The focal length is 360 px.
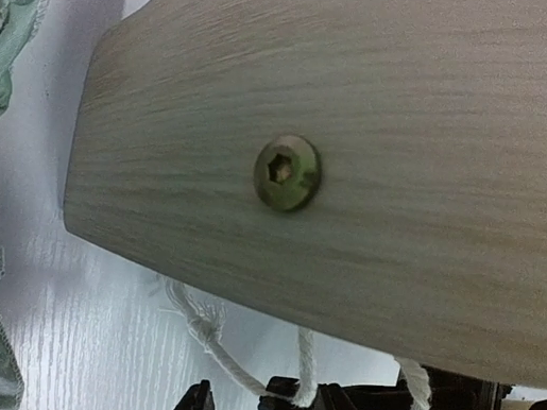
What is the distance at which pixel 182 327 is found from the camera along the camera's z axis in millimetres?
161

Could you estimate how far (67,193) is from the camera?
0.115 meters

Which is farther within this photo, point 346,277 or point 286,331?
point 286,331

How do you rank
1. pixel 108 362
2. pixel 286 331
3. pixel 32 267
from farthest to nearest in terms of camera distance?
pixel 286 331 > pixel 108 362 > pixel 32 267

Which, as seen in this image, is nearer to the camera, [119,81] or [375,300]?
[375,300]

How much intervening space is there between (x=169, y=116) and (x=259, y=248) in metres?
0.040

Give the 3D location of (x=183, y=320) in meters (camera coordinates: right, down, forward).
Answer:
(-0.043, 0.054, 0.161)

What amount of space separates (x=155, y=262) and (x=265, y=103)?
0.139 ft

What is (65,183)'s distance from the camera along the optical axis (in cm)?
11.7

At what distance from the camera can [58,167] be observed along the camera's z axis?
4.52 inches

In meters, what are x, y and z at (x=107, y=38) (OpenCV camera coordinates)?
(-0.059, -0.060, 0.112)

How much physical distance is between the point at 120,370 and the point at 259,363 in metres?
0.091

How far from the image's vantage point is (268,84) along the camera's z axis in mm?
62

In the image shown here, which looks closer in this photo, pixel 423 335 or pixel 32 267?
pixel 423 335

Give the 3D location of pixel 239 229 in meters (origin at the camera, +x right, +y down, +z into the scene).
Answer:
(-0.006, 0.004, 0.063)

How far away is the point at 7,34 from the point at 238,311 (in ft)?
0.538

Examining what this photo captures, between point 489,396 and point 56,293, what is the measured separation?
0.180 meters

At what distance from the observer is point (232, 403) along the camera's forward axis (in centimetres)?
18.9

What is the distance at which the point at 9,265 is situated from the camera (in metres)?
0.103

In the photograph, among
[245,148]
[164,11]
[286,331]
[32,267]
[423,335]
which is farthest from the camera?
[286,331]

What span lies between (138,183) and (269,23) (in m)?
0.048

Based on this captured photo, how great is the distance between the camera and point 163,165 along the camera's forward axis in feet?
0.258

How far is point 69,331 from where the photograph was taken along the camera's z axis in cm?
12.0
